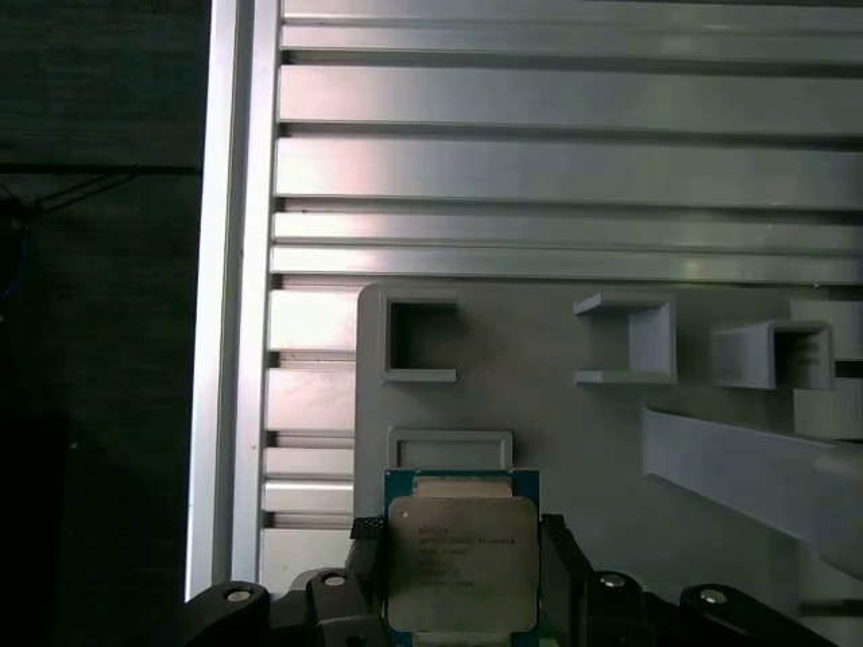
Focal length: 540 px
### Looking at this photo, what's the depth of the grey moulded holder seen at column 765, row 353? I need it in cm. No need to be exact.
23

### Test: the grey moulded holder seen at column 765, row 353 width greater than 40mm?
no

